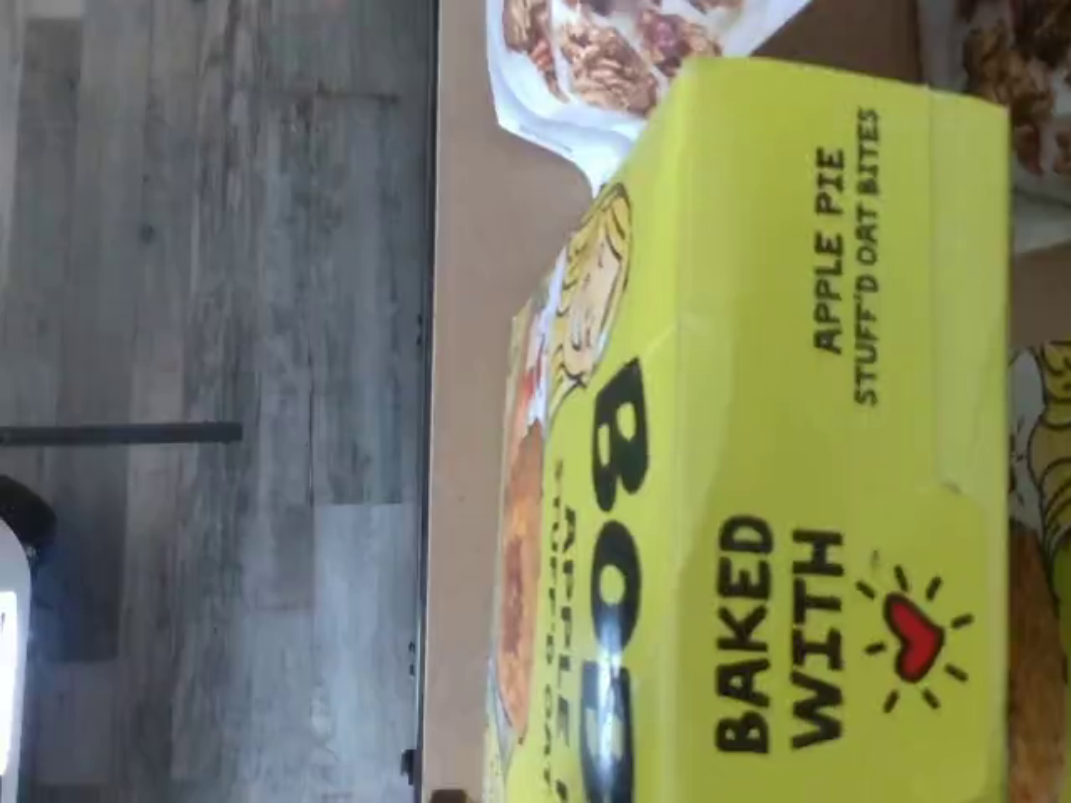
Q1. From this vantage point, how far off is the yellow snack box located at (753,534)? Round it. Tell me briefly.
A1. Somewhere near 0.13 metres.

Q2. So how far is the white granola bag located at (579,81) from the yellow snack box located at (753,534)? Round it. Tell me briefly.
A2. That's roughly 0.16 metres.

